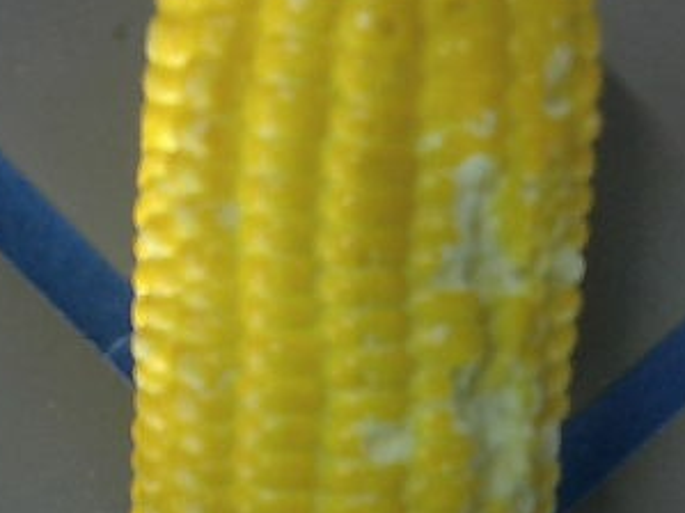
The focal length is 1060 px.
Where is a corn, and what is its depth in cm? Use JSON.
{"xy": [372, 117], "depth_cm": 10.1}
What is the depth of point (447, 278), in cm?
10.4
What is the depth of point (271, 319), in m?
0.11
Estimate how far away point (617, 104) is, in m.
0.15
